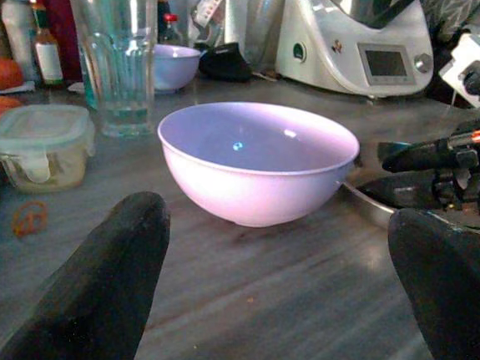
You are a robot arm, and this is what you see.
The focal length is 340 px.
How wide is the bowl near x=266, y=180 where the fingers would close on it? 11.5 cm.
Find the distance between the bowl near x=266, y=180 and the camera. 18.8 cm.
